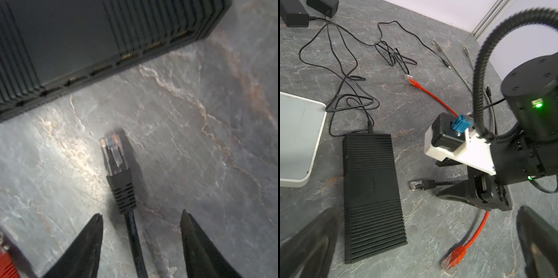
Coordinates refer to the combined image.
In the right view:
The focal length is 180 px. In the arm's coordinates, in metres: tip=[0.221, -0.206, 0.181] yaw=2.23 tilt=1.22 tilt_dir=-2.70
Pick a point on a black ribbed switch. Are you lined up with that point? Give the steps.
Black ribbed switch: at (370, 197)
Where the gripper would land if lowered vertically: (350, 248)
Error right in the image ≈ 0.012 m
Error up in the image ≈ 0.050 m
Image right, in the arm's axes = (cos(yaw), sin(yaw)) = (cos(2.23), sin(2.23)) = (-0.612, 0.790)
Image up, in the arm's axes = (-sin(yaw), cos(yaw)) = (-0.790, -0.612)
Move = error right * image right + error up * image up = 0.012 * (-0.612, 0.790) + 0.050 * (-0.790, -0.612) = (-0.047, -0.021) m
New position = tip + move = (0.221, -0.206) + (-0.047, -0.021) = (0.174, -0.227) m
Distance to move = sqrt((-0.047)^2 + (-0.021)^2) = 0.051 m
Lined up (within 0.02 m)? 0.051 >= 0.02, so no
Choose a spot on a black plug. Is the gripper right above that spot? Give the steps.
Black plug: at (420, 184)
Where the gripper would land if lowered vertically: (350, 248)
Error right in the image ≈ 0.092 m
Error up in the image ≈ 0.084 m
Image right, in the arm's axes = (cos(yaw), sin(yaw)) = (cos(2.23), sin(2.23)) = (-0.612, 0.790)
Image up, in the arm's axes = (-sin(yaw), cos(yaw)) = (-0.790, -0.612)
Move = error right * image right + error up * image up = 0.092 * (-0.612, 0.790) + 0.084 * (-0.790, -0.612) = (-0.123, 0.021) m
New position = tip + move = (0.221, -0.206) + (-0.123, 0.021) = (0.098, -0.185) m
Distance to move = sqrt((-0.123)^2 + 0.021^2) = 0.125 m
Lined up (within 0.02 m)? 0.125 >= 0.02, so no
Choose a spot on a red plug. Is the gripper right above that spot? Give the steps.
Red plug: at (454, 258)
Where the gripper would land if lowered vertically: (350, 248)
Error right in the image ≈ 0.151 m
Error up in the image ≈ -0.003 m
Image right, in the arm's axes = (cos(yaw), sin(yaw)) = (cos(2.23), sin(2.23)) = (-0.612, 0.790)
Image up, in the arm's axes = (-sin(yaw), cos(yaw)) = (-0.790, -0.612)
Move = error right * image right + error up * image up = 0.151 * (-0.612, 0.790) + (-0.003) * (-0.790, -0.612) = (-0.090, 0.121) m
New position = tip + move = (0.221, -0.206) + (-0.090, 0.121) = (0.131, -0.085) m
Distance to move = sqrt((-0.090)^2 + 0.121^2) = 0.151 m
Lined up (within 0.02 m)? 0.151 >= 0.02, so no
